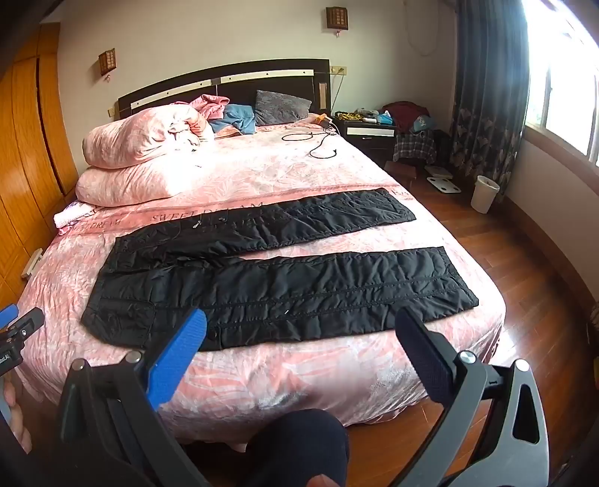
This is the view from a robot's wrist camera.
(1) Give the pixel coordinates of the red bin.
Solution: I don't see a red bin.
